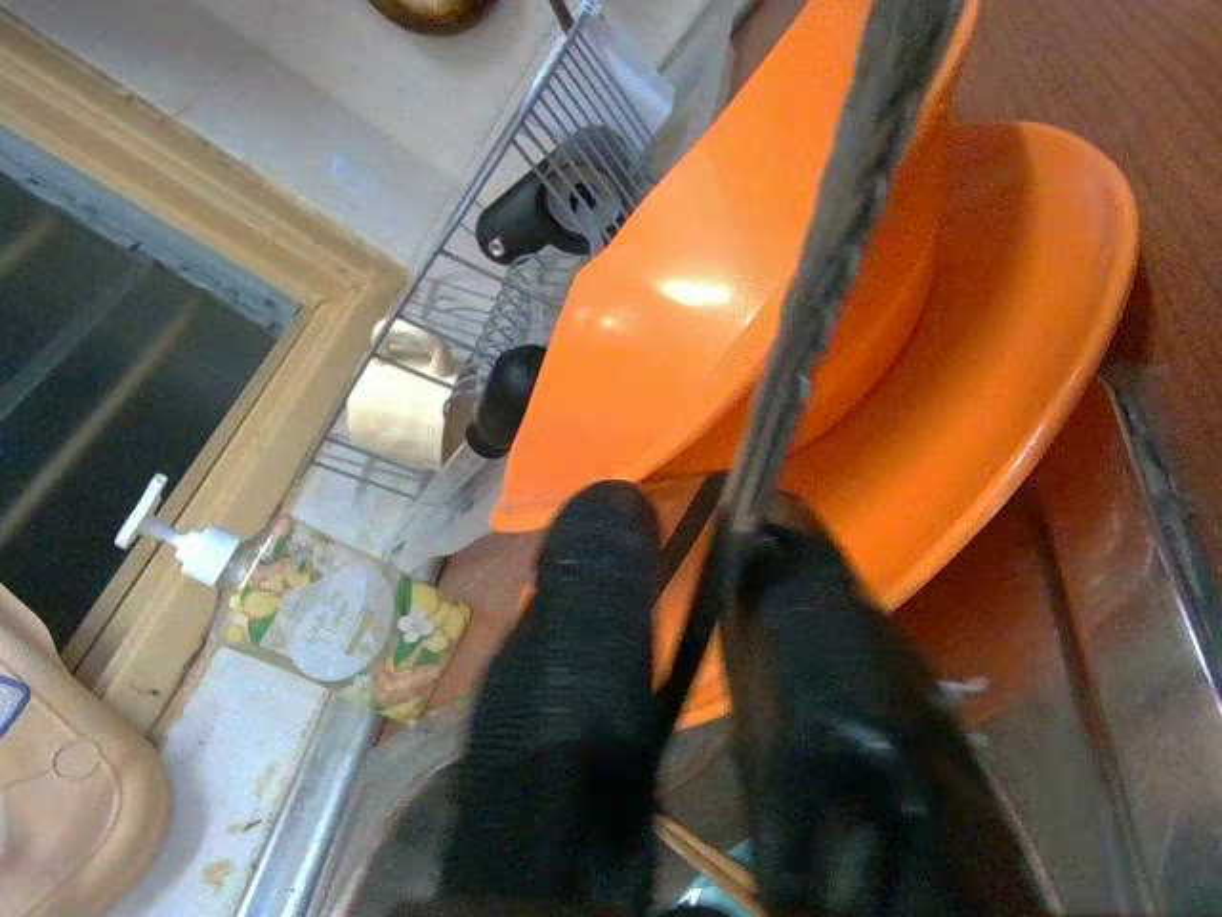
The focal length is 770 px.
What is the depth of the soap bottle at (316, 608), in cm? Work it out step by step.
Actual size ≈ 18.3 cm
Opposite edges: (128, 517), (442, 670)
Apparent size = √((442 − 128)² + (670 − 517)²) = 349 px
Depth = focal length × actual size ÷ apparent size = 770 × 18.3 ÷ 349 = 40.4 cm
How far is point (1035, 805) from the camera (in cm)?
13.1
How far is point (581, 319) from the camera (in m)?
0.325
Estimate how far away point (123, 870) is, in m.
0.407
